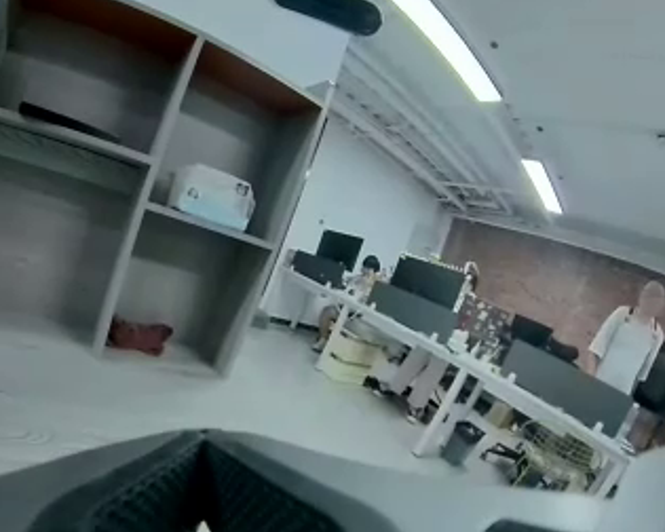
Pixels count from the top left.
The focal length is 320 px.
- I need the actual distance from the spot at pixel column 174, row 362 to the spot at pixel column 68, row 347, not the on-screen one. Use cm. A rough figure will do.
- 19 centimetres
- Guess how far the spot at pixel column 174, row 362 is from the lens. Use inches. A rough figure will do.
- 20 inches
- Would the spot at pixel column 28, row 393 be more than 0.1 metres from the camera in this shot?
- Yes
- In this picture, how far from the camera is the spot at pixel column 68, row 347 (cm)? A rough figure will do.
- 37 centimetres
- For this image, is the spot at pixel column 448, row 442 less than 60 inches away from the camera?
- No
